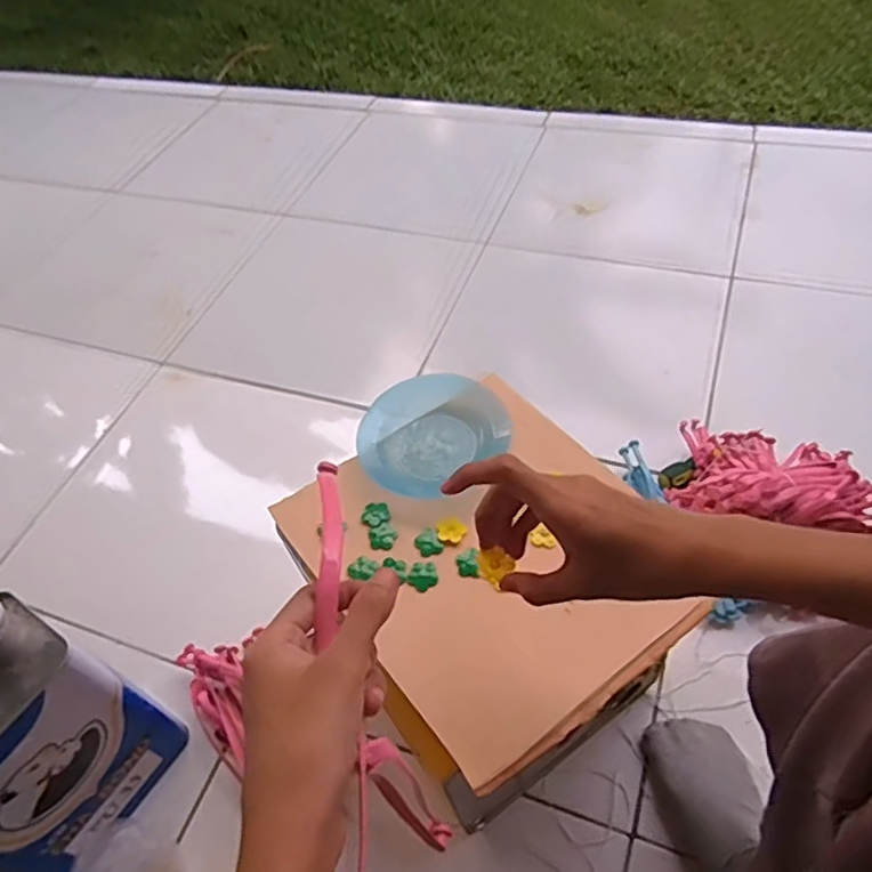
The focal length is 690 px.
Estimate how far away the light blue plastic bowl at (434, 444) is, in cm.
59.4
